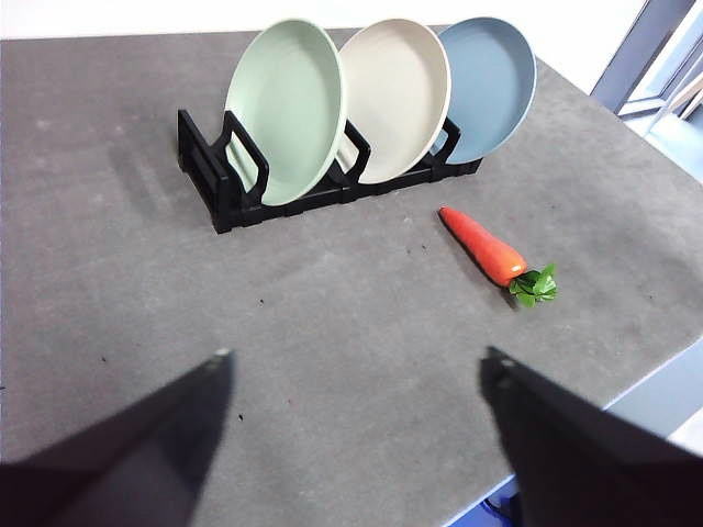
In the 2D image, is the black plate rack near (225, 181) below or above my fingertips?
In the 2D image, the black plate rack near (225, 181) is above the fingertips.

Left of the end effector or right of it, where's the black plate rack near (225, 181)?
left

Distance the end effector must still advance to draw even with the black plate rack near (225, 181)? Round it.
Around 37cm forward.

